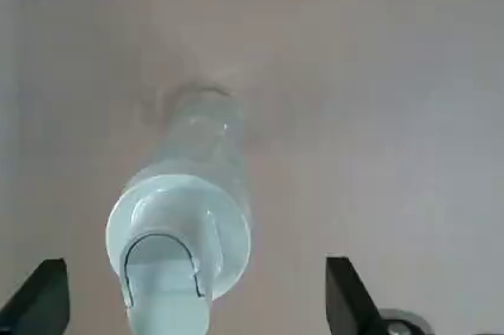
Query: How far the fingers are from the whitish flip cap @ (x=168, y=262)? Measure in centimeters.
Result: 1.1 cm.
